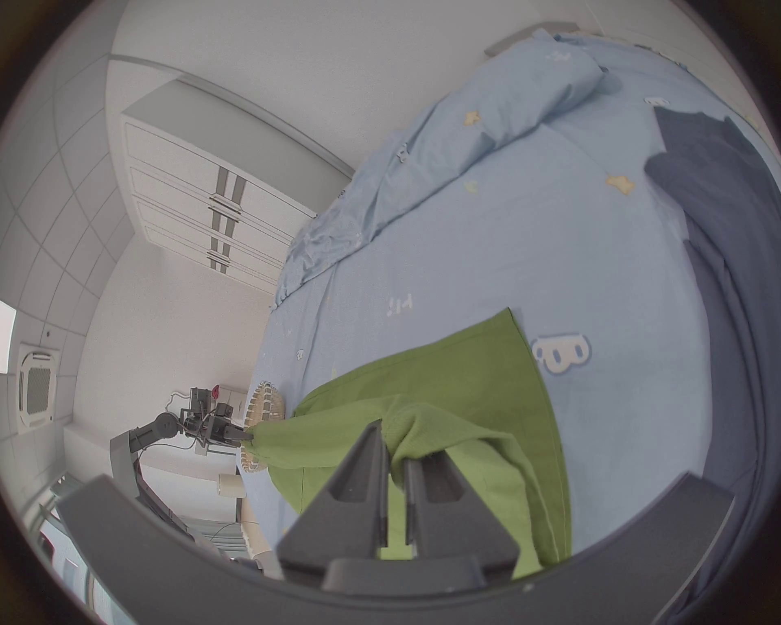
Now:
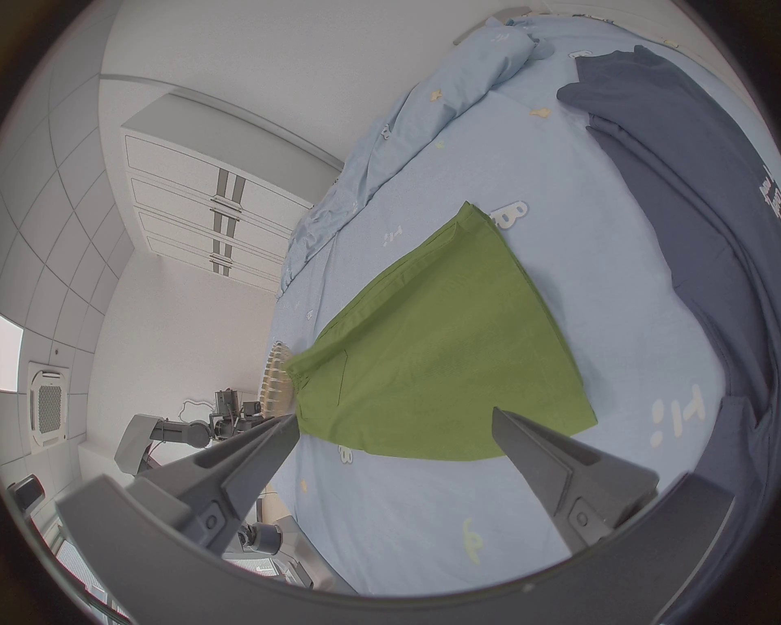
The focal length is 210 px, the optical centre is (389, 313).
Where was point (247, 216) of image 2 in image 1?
[247, 218]
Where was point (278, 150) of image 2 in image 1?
[284, 151]
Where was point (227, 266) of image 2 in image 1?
[225, 264]
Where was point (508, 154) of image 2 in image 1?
[573, 241]
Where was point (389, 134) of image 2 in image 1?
[406, 157]
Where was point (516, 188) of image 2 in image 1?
[579, 310]
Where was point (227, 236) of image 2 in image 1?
[225, 235]
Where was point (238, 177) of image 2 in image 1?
[239, 178]
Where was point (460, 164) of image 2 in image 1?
[500, 231]
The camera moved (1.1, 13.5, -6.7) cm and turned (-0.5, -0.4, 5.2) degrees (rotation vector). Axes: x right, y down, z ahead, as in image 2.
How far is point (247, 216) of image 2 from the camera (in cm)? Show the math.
Same point in image 1: (247, 218)
Lens distortion: too large to triangulate
Depth: about 127.4 cm
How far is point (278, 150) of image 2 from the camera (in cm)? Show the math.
Same point in image 1: (284, 151)
Lens distortion: too large to triangulate
Depth: about 112.6 cm
